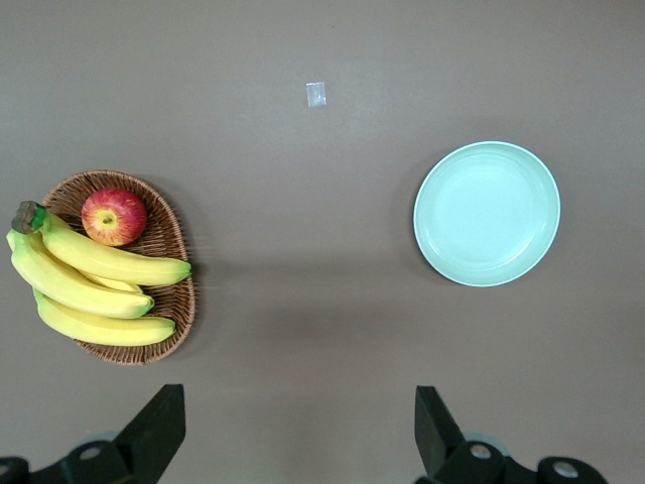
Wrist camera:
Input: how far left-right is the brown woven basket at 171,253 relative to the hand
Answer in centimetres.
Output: 20.2 cm left
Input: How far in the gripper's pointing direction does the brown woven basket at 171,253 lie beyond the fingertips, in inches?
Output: roughly 14.8 in
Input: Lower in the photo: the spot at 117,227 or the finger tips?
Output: the finger tips
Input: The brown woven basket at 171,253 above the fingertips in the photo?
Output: yes
